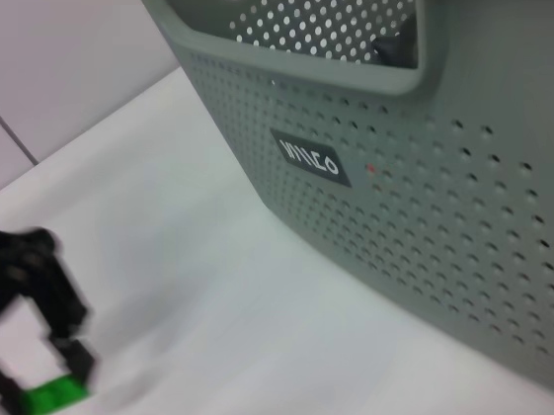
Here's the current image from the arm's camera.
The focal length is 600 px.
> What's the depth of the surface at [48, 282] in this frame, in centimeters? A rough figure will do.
29 centimeters
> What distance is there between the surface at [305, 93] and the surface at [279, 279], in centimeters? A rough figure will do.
17 centimeters
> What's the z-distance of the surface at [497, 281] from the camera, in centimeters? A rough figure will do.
22 centimeters
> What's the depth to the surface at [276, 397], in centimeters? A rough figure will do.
31 centimeters
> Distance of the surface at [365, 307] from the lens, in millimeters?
331 millimeters
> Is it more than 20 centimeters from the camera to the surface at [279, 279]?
yes
